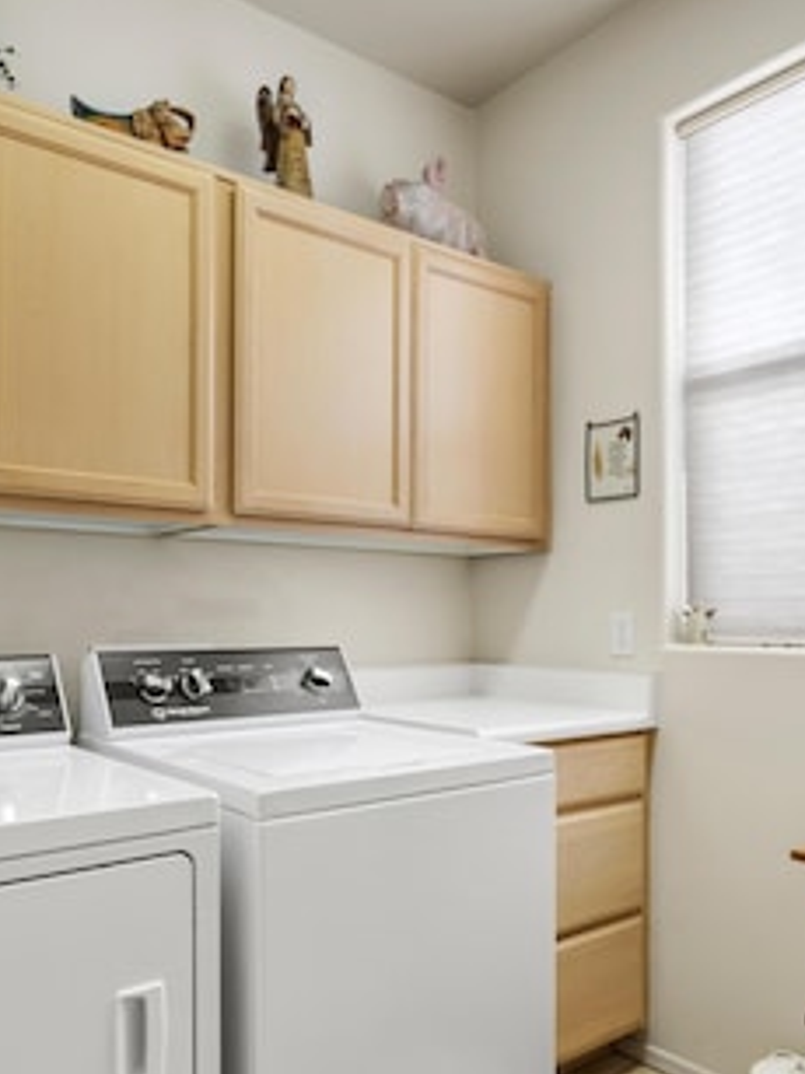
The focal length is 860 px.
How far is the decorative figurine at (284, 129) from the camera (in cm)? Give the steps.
Opposite edges: (285, 75), (297, 194)
Real size ≈ 32.0 cm
Size in the image = sqrt((297 - 285)^2 + (194 - 75)^2) = 120 px
Depth = focal length * real size / size in the image = 860 * 32.0 / 120 = 229.3 cm
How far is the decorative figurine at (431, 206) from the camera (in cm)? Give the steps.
Opposite edges: (432, 158), (484, 255)
Real size ≈ 31.7 cm
Size in the image = sqrt((484 - 432)^2 + (255 - 158)^2) = 110 px
Depth = focal length * real size / size in the image = 860 * 31.7 / 110 = 247.8 cm
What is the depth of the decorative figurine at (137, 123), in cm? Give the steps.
Opposite edges: (70, 98), (193, 138)
Real size ≈ 30.2 cm
Size in the image = sqrt((193 - 70)^2 + (138 - 98)^2) = 129 px
Depth = focal length * real size / size in the image = 860 * 30.2 / 129 = 201.3 cm
